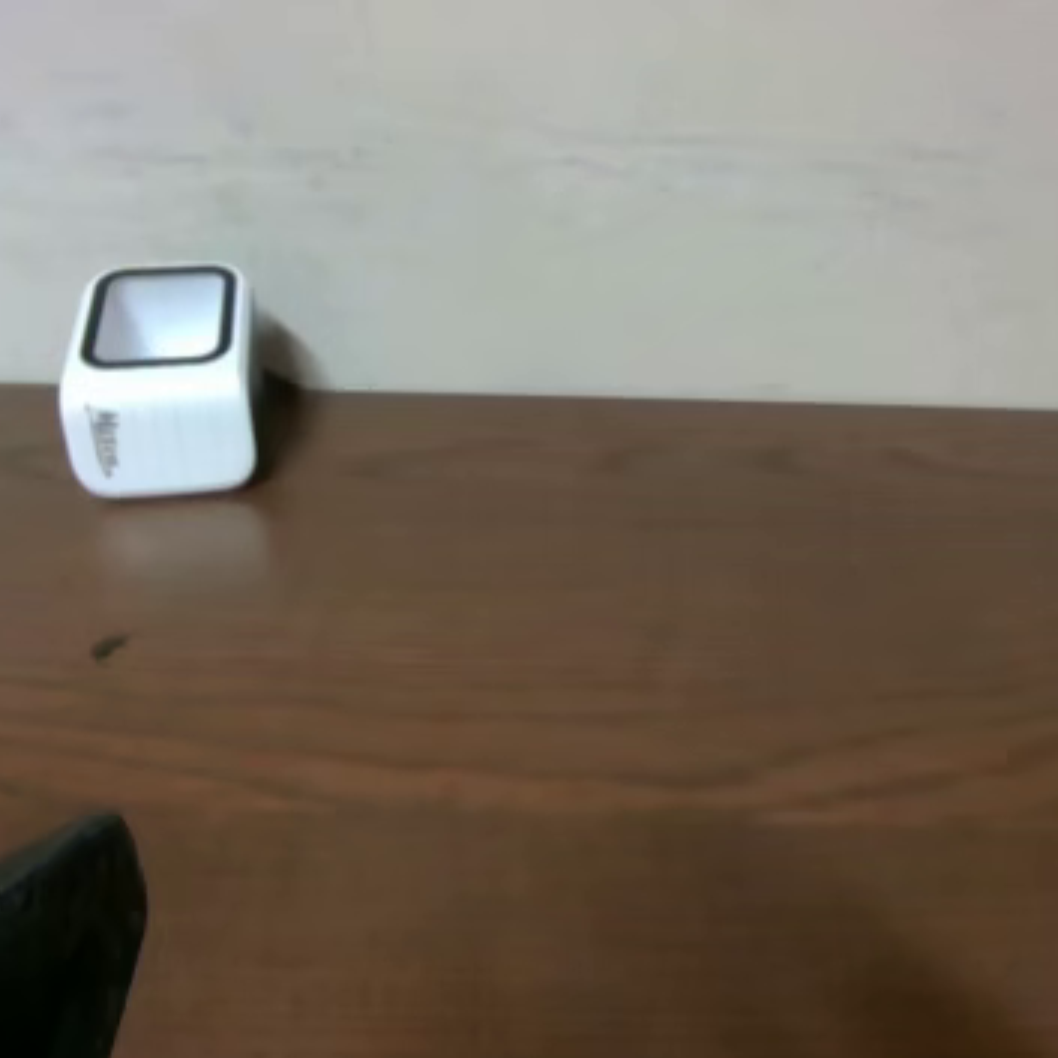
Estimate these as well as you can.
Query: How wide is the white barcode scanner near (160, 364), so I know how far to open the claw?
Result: I'd estimate 8.9 cm.
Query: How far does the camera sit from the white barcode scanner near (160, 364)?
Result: Approximately 47.6 cm.
